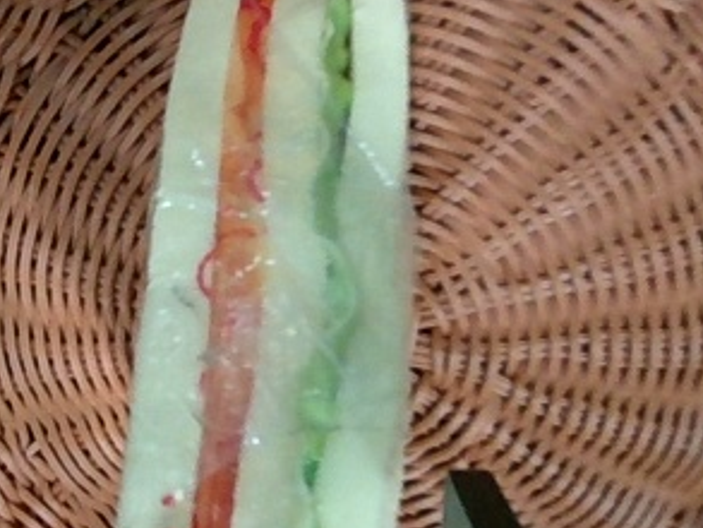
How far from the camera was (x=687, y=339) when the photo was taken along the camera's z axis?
250 millimetres

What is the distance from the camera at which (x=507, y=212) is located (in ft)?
0.784

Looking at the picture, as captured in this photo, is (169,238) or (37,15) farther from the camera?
(37,15)

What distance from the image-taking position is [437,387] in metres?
0.257

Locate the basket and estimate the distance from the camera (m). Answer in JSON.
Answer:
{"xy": [673, 222], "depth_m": 0.240}

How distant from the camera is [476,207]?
0.239 metres

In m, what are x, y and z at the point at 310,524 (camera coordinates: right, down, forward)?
(-0.007, 0.043, 0.159)

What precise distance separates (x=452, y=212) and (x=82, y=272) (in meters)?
0.102

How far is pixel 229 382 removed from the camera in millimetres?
163

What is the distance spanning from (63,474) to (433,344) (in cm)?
11.6

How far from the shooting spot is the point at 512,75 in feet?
0.749

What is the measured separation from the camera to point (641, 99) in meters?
0.233

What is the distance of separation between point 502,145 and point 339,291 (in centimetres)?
7.9

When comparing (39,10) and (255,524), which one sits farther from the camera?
(39,10)

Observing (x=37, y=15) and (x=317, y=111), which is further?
(x=37, y=15)

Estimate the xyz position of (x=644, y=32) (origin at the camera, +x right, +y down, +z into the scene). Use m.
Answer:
(0.069, -0.056, 0.227)

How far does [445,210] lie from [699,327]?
7.2 cm

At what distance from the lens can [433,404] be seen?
26.0 cm
